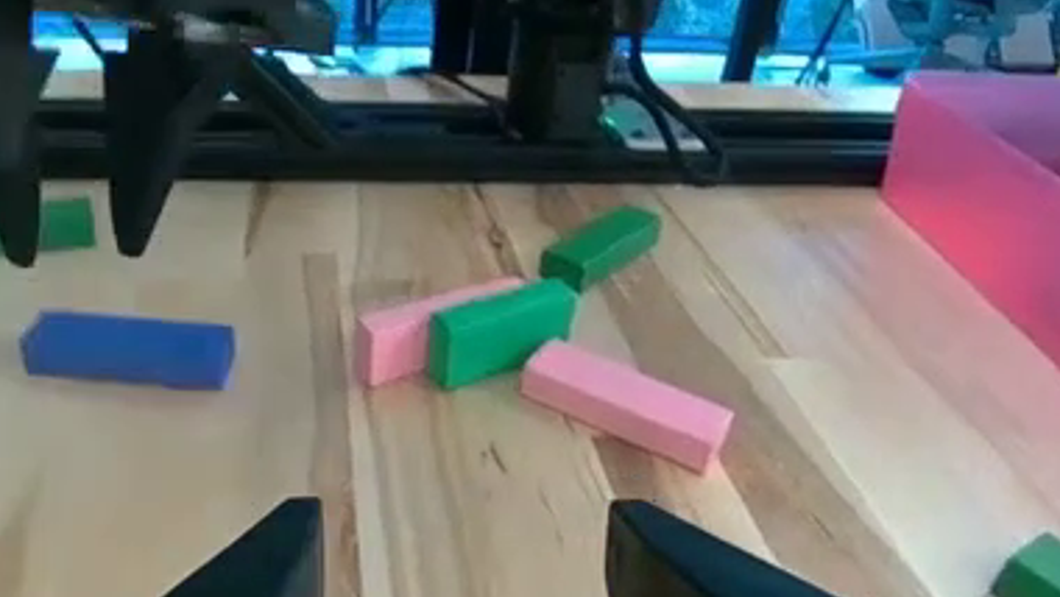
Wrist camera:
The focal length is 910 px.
Prompt: Give your best guess for how wide the green block near column 486, row 336 is.
Response: It's about 2.9 cm across.

Prompt: How long is the pink block near column 592, row 389 in reality?
Response: 7.4 cm, roughly.

Prompt: How far away does the blue block near column 79, row 347 sit from the point where this was shot?
Response: The camera is 33.7 cm from the blue block near column 79, row 347.

Prompt: Along the viewing direction, how far away is the green block near column 486, row 336?
Response: Approximately 34.4 cm.

Prompt: Find the depth of the pink block near column 592, row 389.
Response: About 33.2 cm.

Prompt: Any idea how wide the pink block near column 592, row 389 is?
Response: It measures about 2.5 cm.

